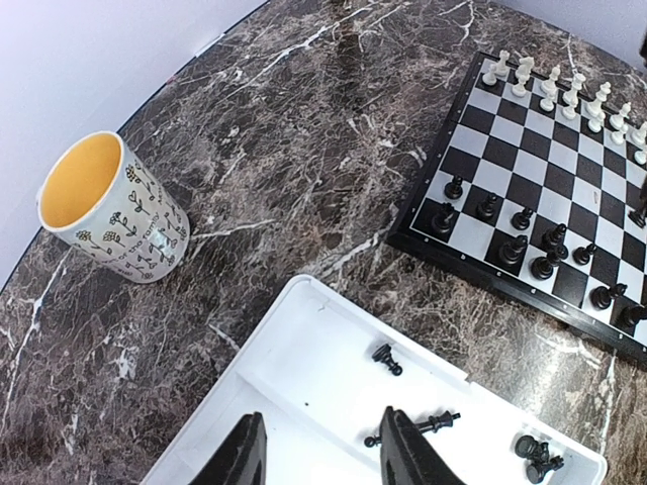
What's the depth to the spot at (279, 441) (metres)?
~0.226 m.
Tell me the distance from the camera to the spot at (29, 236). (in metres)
~0.373 m.
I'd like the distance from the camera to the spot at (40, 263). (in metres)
~0.335 m.
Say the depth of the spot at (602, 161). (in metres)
~0.262 m.
